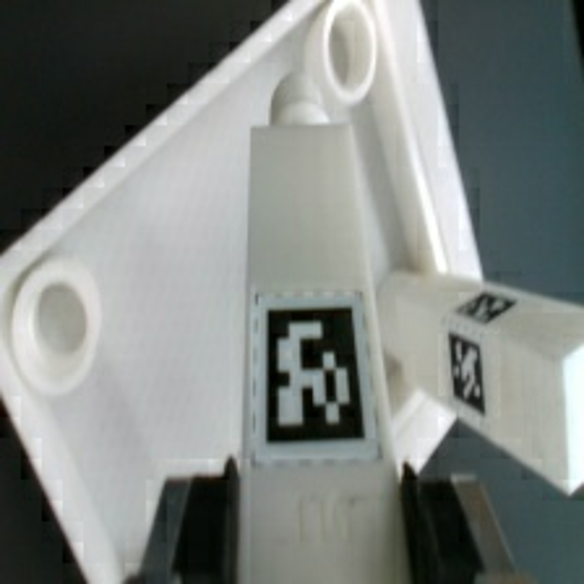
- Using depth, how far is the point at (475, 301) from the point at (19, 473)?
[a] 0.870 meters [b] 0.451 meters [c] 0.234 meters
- c
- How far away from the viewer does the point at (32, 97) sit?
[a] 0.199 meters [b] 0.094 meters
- a
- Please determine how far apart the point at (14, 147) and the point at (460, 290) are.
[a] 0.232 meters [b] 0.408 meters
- a
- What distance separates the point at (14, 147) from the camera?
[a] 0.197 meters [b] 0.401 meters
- a
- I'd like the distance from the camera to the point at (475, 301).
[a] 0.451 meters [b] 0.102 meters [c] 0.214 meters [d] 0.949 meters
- c
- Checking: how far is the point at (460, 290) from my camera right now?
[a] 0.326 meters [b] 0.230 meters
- b
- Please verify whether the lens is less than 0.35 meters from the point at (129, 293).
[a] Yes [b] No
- a
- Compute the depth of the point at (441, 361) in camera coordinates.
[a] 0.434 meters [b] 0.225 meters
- b
